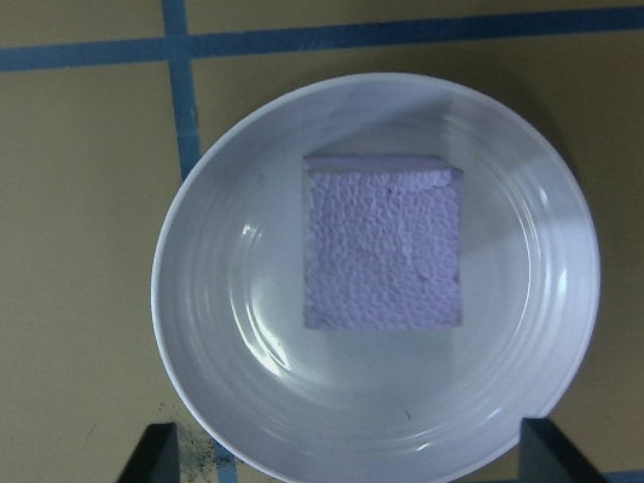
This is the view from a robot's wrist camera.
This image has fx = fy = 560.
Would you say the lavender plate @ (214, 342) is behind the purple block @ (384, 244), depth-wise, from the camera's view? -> yes
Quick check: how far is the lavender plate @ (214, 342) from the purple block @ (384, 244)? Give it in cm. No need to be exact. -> 11 centimeters
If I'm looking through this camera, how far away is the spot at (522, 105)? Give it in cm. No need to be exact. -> 25 centimeters
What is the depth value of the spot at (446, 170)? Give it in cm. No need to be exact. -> 20 centimeters
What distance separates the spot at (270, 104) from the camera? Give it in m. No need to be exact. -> 0.22 meters
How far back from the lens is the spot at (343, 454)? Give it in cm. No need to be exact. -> 28 centimeters
